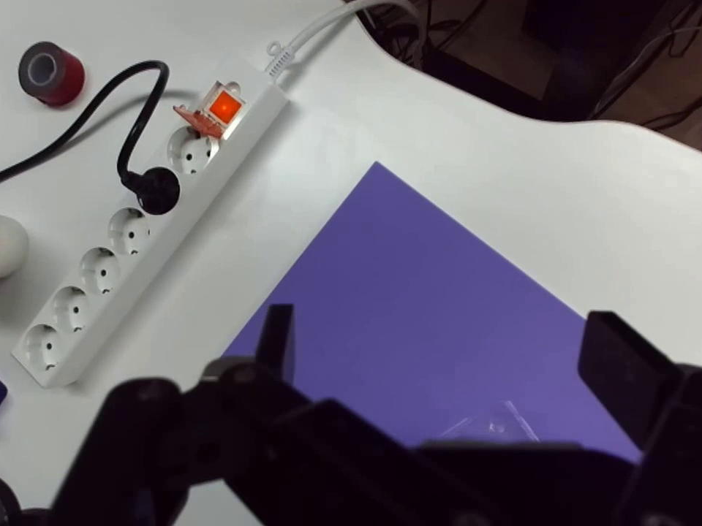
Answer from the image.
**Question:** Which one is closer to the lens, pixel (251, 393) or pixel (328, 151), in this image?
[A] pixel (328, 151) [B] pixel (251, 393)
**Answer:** [B]

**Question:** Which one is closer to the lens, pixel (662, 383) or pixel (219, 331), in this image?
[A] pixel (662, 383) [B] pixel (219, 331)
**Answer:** [A]

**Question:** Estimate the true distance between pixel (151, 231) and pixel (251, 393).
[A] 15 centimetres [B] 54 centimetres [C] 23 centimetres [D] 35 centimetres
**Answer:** [D]

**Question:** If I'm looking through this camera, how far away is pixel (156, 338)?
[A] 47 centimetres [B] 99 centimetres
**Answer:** [A]

